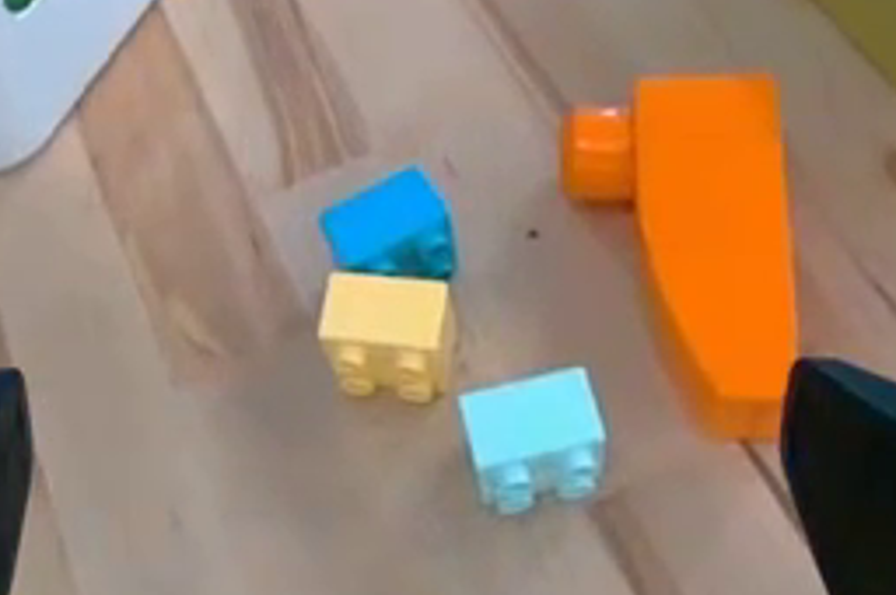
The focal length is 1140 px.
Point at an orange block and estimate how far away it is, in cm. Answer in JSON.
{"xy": [719, 243], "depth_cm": 28.8}
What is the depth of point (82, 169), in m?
0.375
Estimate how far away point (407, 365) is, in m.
0.293
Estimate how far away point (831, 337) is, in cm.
30.3
